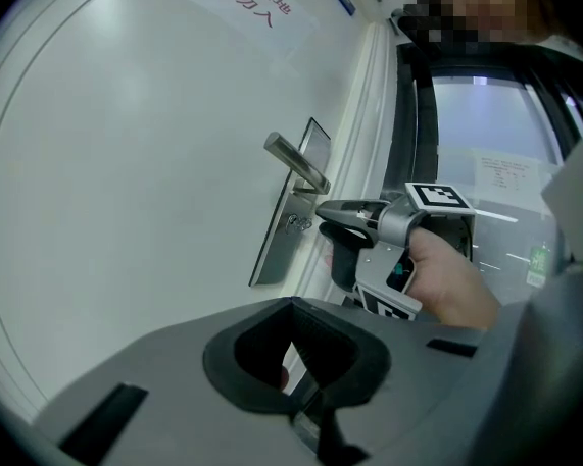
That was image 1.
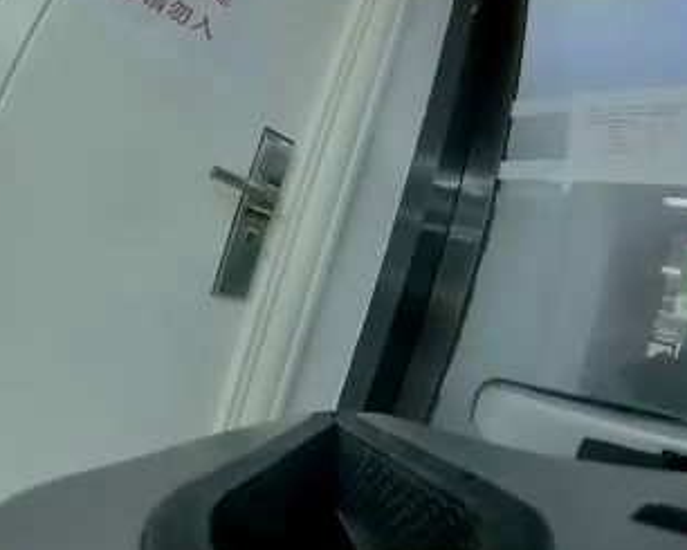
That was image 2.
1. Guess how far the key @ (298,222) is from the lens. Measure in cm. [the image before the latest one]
Roughly 28.0cm
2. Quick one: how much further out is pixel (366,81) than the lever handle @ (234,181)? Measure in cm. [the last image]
Roughly 15.7cm
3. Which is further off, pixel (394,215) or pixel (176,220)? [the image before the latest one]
Pixel (176,220)
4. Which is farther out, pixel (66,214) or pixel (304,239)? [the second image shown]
Pixel (304,239)
